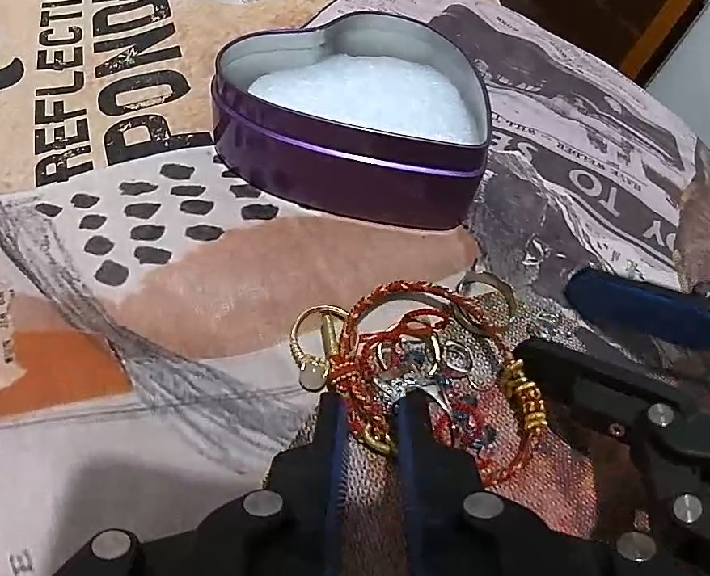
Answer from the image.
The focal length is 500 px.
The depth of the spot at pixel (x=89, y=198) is 151 millimeters.
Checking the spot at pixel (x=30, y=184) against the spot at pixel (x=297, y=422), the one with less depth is the spot at pixel (x=297, y=422).
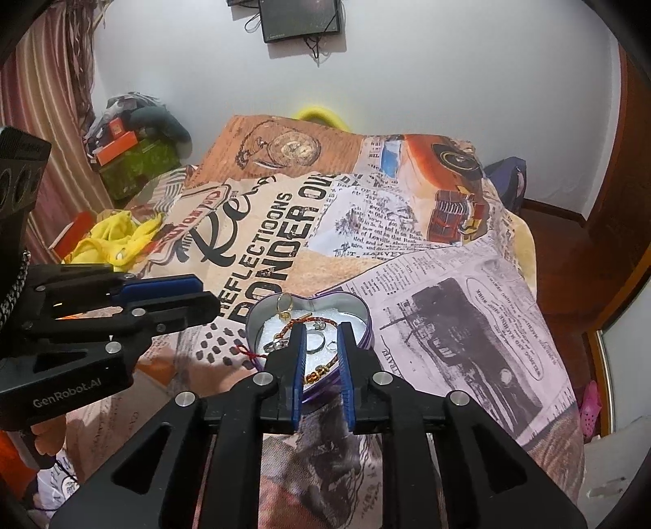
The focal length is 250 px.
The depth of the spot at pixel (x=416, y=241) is 314 millimeters.
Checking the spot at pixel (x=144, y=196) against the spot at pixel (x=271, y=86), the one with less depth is the spot at pixel (x=144, y=196).
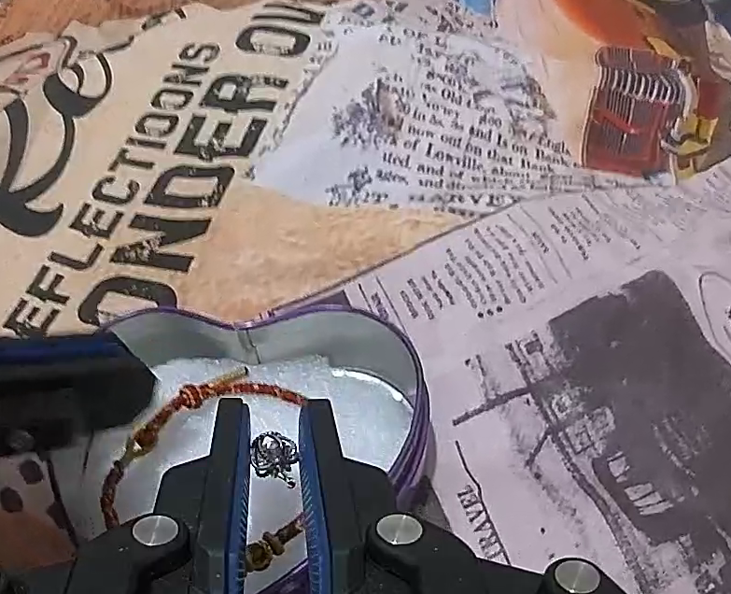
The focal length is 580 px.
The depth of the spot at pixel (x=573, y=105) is 295 millimeters.
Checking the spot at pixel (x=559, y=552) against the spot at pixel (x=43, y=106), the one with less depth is the spot at pixel (x=559, y=552).
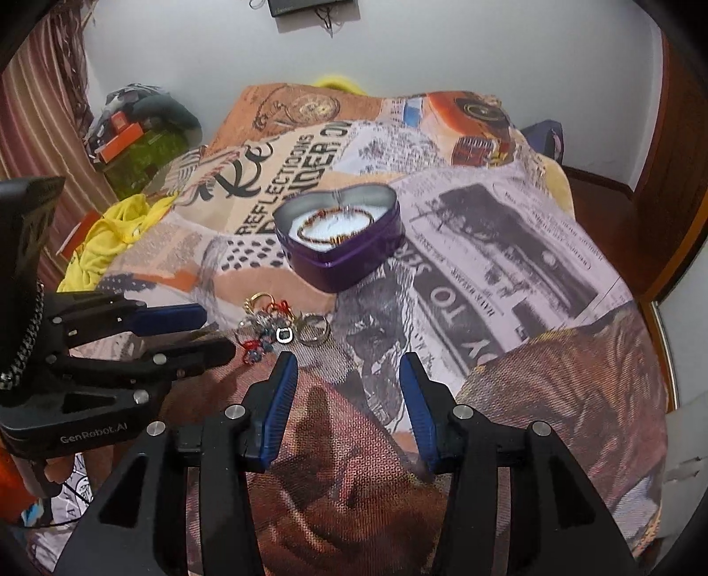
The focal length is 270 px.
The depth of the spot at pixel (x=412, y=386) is 99 millimeters.
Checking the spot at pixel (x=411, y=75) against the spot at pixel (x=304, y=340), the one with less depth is the spot at pixel (x=304, y=340).
